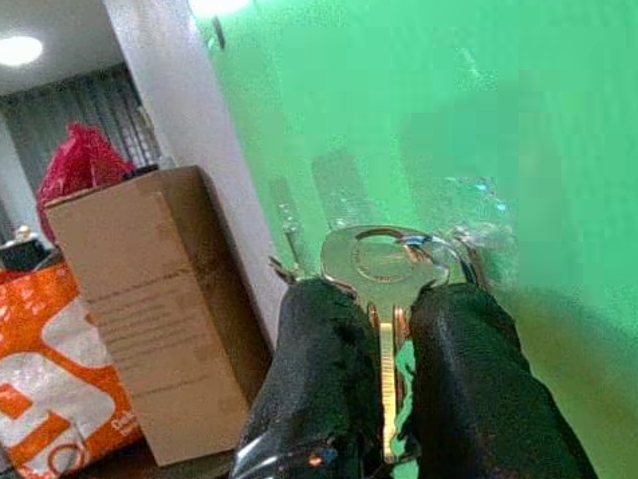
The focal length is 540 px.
The silver key at (382, 275) from the spot at pixel (438, 83), distance? Give it in cm. Leave out the unit.
3.9
Guess how far the spot at pixel (319, 99) is from the lens. Give it in cm. Leave out the unit.
17.8
Need depth of the silver key at (382, 275) from the camera. Give it in cm. Leave out the unit.
10.6
How distant is the spot at pixel (359, 411) from the spot at pixel (319, 99)? Give it in cm. Leave out the unit.
13.1
How far away from the viewer does the spot at pixel (359, 411) sit? Give it in cm. Leave out the unit.
6.5
I'd like the distance from the camera to the spot at pixel (434, 250). Give it in cm. Leave out the unit.
11.5
For this image, determine the depth of the spot at pixel (555, 334). Give it in cm. Leave out the unit.
9.6
